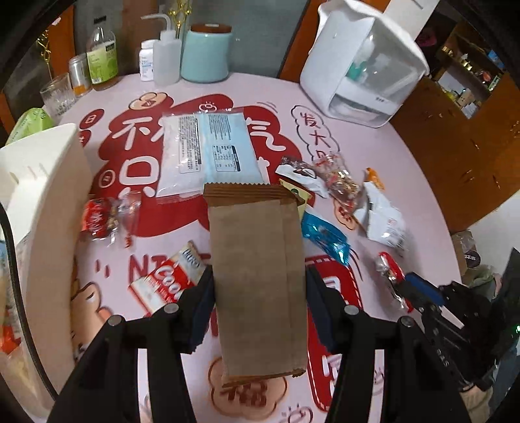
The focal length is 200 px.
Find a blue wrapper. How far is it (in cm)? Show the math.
Position in the image: (322, 232)
Edge pixels: (319, 247), (335, 226)
Size in pixels = sqrt((335 - 319)^2 + (247 - 226)^2) = 26 px
Real size ≈ 3.2 cm
Depth = focal length * real size / size in pixels = 200 * 3.2 / 26 = 24.6 cm
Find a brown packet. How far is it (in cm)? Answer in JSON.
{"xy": [255, 231], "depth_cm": 11.5}
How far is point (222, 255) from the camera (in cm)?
11.0
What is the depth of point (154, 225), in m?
0.201
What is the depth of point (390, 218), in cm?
23.3
